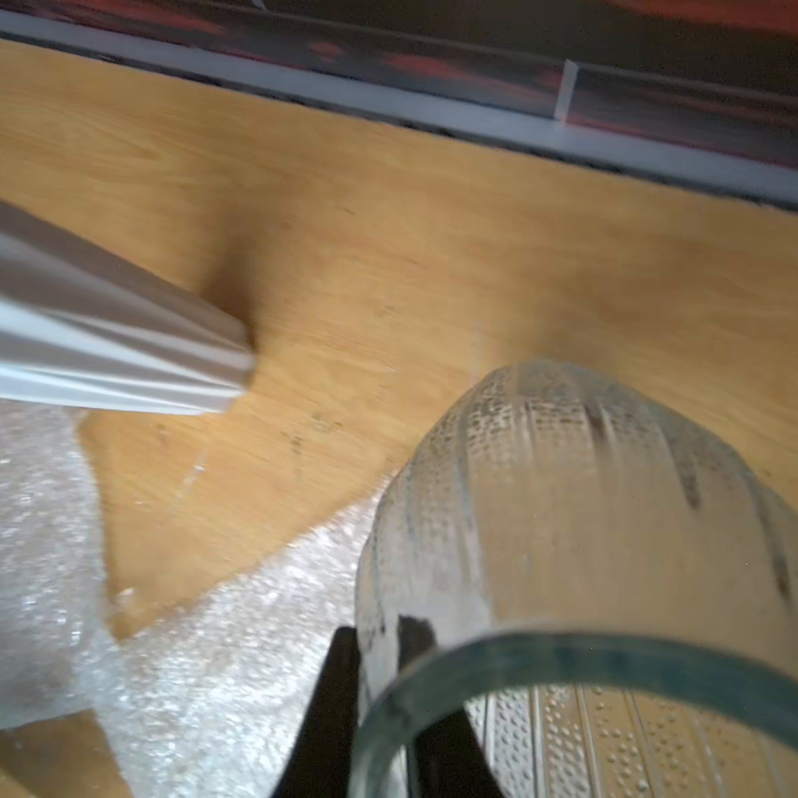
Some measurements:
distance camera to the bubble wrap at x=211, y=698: 0.334 m
